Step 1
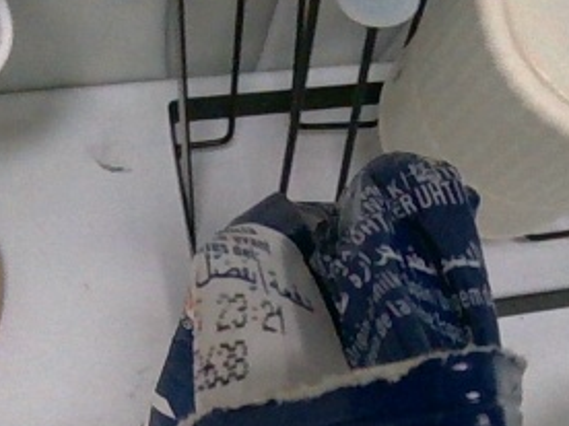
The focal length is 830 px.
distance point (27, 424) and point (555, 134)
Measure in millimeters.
202
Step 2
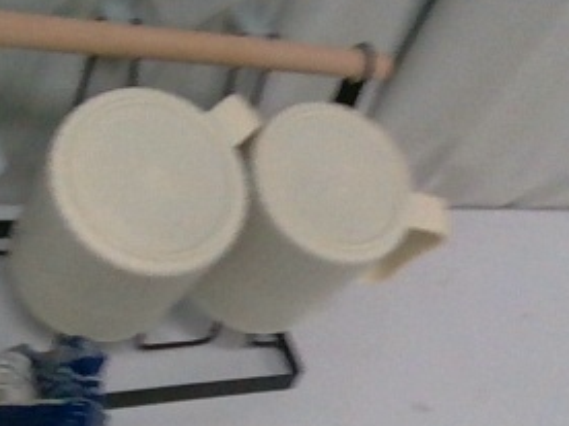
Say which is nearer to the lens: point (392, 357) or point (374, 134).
point (374, 134)
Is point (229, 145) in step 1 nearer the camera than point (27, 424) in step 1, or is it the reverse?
point (27, 424) in step 1
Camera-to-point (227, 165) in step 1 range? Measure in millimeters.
366
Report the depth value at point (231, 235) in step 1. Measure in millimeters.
72
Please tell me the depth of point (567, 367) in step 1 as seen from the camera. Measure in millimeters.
321
